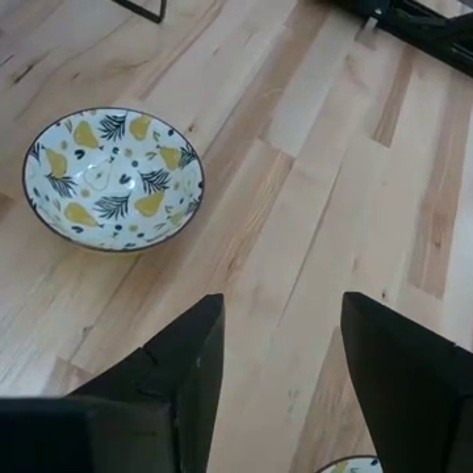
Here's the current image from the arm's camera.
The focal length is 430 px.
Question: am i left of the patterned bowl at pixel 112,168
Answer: no

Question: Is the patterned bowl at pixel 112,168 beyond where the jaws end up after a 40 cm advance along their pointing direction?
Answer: no

